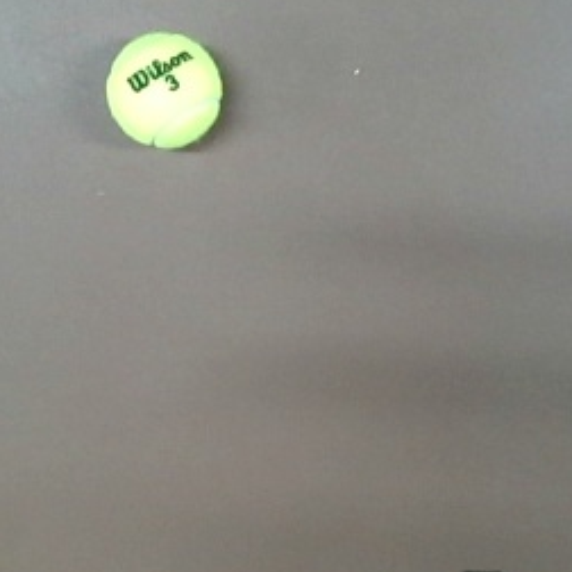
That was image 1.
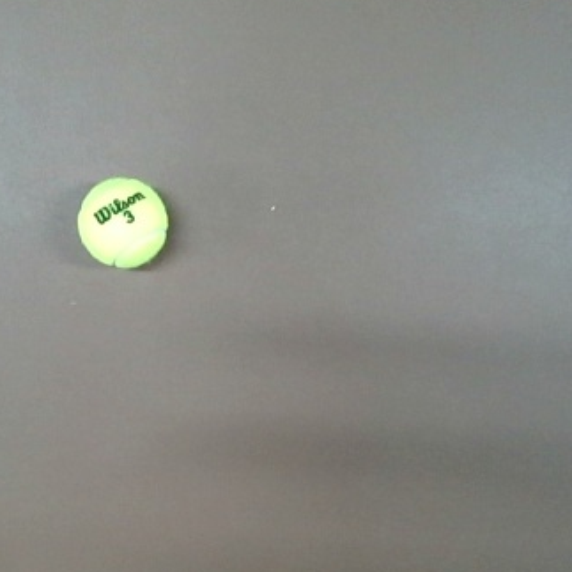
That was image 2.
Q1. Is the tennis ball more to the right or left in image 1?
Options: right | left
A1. left

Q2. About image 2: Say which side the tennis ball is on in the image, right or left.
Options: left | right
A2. left

